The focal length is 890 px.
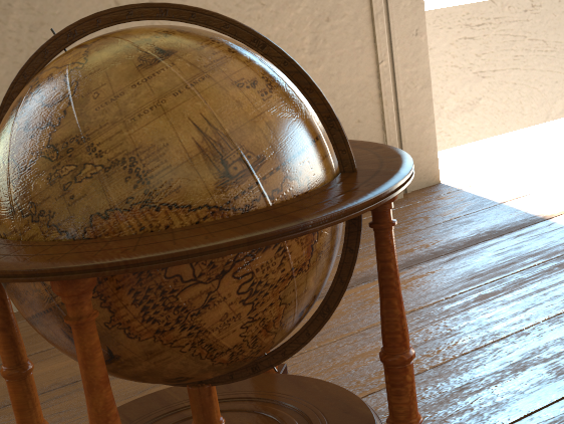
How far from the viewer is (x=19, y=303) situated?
2097mm

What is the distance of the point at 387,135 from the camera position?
589 centimetres

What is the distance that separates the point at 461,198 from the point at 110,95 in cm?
416

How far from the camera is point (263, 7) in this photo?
531 centimetres

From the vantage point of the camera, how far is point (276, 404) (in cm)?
269

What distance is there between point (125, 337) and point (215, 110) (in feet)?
1.77

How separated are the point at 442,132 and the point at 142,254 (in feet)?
19.7

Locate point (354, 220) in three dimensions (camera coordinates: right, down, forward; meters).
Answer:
(0.18, 0.02, 2.20)

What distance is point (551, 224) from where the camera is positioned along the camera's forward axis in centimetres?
494

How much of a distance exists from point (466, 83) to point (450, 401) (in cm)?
489

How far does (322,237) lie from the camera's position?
6.90ft

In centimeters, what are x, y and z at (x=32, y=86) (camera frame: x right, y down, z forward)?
(-58, -29, 210)

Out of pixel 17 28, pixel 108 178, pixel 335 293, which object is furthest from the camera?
pixel 17 28

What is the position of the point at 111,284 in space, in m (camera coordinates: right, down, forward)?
(-0.36, 0.16, 1.91)

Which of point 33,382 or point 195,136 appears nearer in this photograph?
point 195,136

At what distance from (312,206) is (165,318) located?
41 cm

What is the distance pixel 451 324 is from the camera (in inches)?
147

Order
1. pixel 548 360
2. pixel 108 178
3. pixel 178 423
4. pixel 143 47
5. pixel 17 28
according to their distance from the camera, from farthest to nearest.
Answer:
pixel 17 28 → pixel 548 360 → pixel 178 423 → pixel 143 47 → pixel 108 178

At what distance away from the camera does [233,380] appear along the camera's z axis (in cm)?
240

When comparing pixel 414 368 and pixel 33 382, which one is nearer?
pixel 33 382

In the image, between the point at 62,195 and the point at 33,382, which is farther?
the point at 33,382

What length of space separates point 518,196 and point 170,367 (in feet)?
13.2

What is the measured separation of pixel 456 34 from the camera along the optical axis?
24.2 feet
